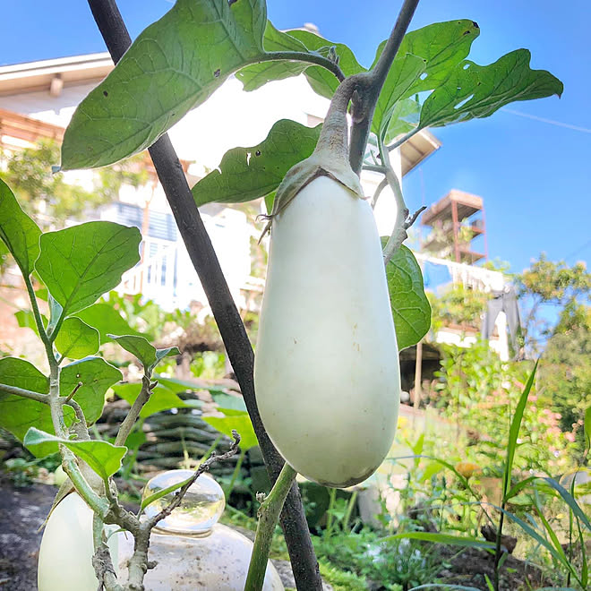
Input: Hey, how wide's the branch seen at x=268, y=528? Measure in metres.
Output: Probably around 0.011 m.
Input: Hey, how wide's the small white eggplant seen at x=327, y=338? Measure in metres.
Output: Probably around 0.069 m.
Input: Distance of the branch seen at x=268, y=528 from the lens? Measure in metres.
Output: The branch seen at x=268, y=528 sits about 0.511 m away.
